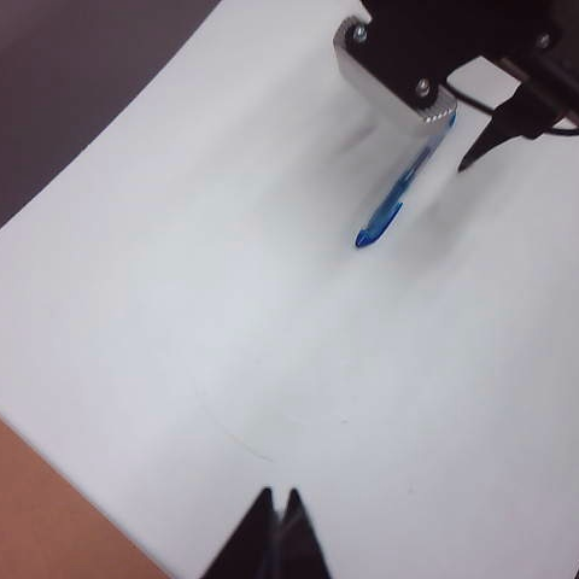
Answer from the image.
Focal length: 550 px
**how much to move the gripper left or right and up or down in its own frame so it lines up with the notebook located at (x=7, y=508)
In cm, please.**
Move 17.7 centimetres to the left and 18.2 centimetres down.

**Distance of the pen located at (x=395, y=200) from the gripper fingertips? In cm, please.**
Around 34.3 centimetres, I'd say.

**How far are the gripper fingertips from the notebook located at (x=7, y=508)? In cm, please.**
approx 29.4 centimetres

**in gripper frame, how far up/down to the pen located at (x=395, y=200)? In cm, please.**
The up/down offset of the pen located at (x=395, y=200) from the tool axis, in the tool frame, is 6.2 centimetres down.

